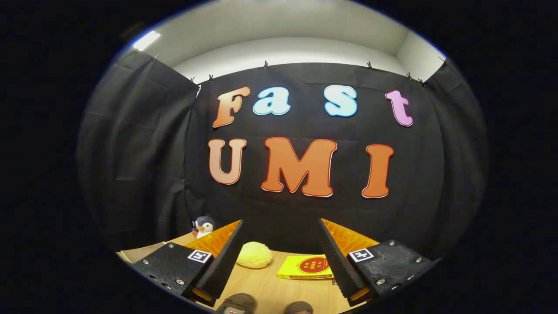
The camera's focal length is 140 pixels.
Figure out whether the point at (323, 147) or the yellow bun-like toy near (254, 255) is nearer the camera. the yellow bun-like toy near (254, 255)
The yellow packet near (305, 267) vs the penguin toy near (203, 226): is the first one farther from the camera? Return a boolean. false
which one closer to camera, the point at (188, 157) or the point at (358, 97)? the point at (358, 97)
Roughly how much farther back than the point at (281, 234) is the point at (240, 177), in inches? 4.5 inches
